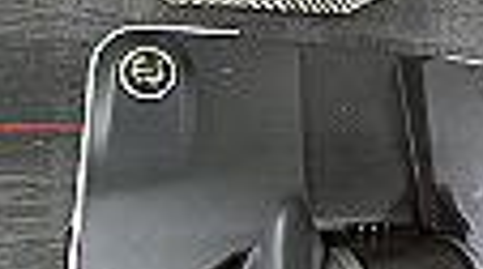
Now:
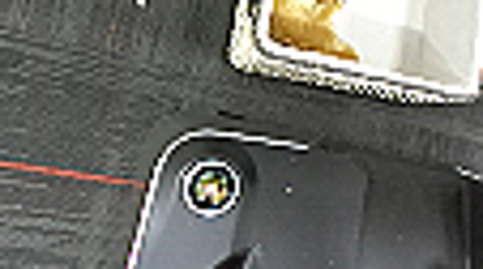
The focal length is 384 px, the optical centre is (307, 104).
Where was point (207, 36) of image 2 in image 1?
out of view
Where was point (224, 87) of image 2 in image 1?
[160, 22]
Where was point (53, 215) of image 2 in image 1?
[11, 170]
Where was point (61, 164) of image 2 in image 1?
[8, 119]
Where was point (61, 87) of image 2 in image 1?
out of view
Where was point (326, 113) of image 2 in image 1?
[266, 34]
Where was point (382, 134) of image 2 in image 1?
[323, 47]
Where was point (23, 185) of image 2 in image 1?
out of view
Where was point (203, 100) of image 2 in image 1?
hidden
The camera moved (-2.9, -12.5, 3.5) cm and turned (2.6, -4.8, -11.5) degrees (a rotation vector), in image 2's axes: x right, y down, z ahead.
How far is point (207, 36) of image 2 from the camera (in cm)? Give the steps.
Match in image 1: out of view, so can't triangulate
Depth ~ 64.9 cm
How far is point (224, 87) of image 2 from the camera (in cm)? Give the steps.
Match in image 1: (160, 22)
Lens distortion: small
With the camera's turn undone = (160, 22) rotated by (-2.6, 4.8, 11.5) degrees = (214, 18)
Shift in y = 18 - 87 = -69 px
Pixels from centre = 18 - 104 = -86 px
Depth = (focal length * move down - pixels from centre * move ahead) / shift = (384 * (-12.5) - (-86) * 3.5) / (-69) = (-4800 - (-301)) / (-69) = -4499 / (-69) = 65.2 cm
